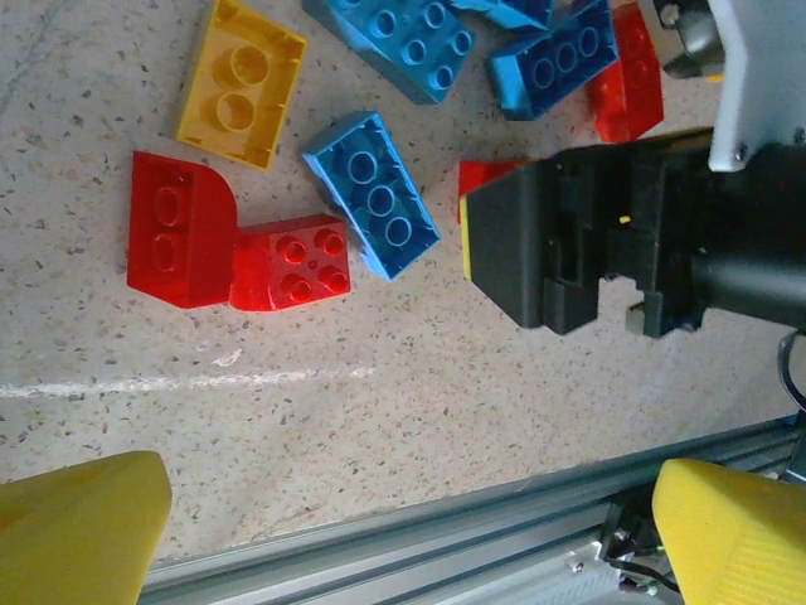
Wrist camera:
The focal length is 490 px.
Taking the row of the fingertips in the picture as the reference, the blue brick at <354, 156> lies above it.
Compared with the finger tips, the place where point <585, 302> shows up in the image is higher.
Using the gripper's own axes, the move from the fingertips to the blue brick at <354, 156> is 2 cm to the left, 4 cm up and 13 cm forward.
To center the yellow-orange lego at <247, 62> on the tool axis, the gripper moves 6 cm to the left and 7 cm up.
